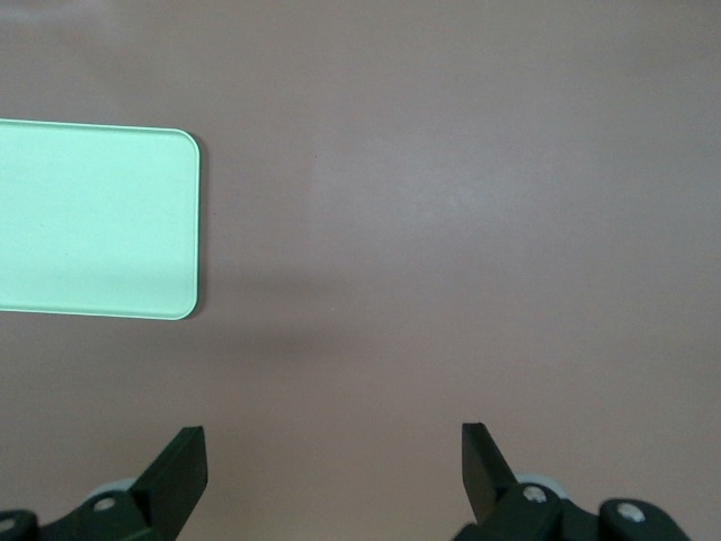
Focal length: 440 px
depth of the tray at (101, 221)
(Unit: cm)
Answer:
61.1
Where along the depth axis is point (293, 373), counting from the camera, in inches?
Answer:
25.1
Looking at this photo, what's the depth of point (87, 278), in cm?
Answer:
61.9
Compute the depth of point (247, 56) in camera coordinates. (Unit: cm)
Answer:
58.9
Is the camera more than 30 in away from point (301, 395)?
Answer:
No.
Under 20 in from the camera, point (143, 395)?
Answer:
No.
